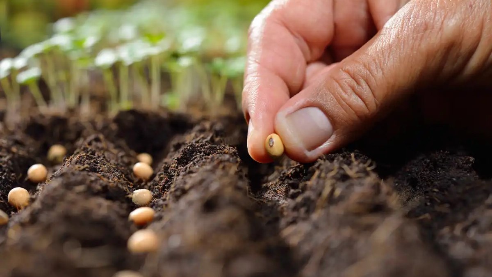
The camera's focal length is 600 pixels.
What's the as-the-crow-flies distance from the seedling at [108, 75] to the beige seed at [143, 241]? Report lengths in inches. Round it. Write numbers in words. seven inches
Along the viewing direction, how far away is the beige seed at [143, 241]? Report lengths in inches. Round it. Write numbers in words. seven inches
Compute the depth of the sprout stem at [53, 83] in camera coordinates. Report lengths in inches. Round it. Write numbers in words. fourteen inches
